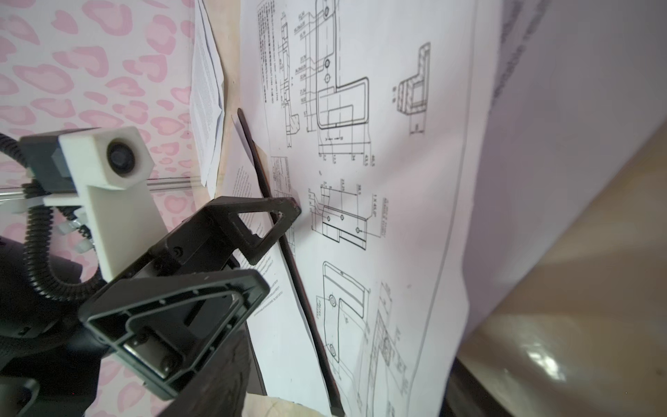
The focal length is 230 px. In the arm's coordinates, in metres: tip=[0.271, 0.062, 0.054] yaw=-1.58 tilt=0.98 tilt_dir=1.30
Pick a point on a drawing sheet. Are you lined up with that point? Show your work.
Drawing sheet: pixel (367, 80)
Spot straight below the gripper: (395, 304)
Offset right in the image ≈ -0.026 m
Offset up in the image ≈ 0.101 m
Image right, in the arm's axes = (cos(yaw), sin(yaw)) = (cos(-1.58), sin(-1.58)) = (-0.009, -1.000)
Image up, in the arm's axes = (-sin(yaw), cos(yaw)) = (1.000, -0.009)
Move = offset right × image right + offset up × image up = -0.026 × (-0.009, -1.000) + 0.101 × (1.000, -0.009) = (0.101, 0.025) m
Target = tip + move = (0.271, 0.062) + (0.101, 0.025) = (0.372, 0.087) m
Distance to move = √(0.101² + 0.025²) = 0.104 m
Lined up (within 0.02 m)? 0.104 ≥ 0.02, so no
